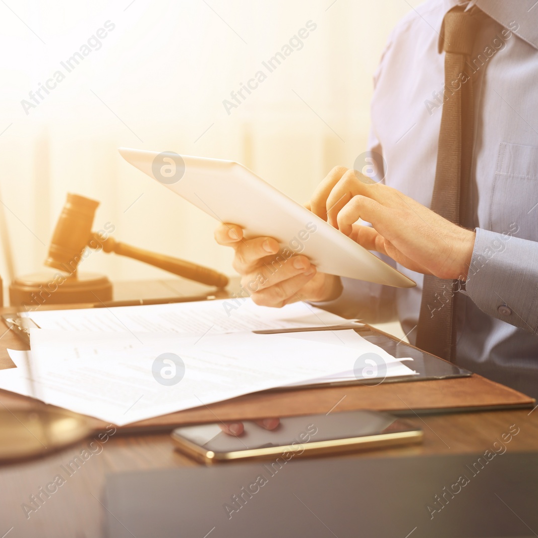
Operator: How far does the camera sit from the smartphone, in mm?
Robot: 552 millimetres
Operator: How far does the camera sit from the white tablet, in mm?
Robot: 736 millimetres
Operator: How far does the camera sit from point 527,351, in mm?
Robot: 830 millimetres
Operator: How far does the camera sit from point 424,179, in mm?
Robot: 951 millimetres
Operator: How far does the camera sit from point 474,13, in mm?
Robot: 888 millimetres
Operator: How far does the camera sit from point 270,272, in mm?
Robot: 850 millimetres
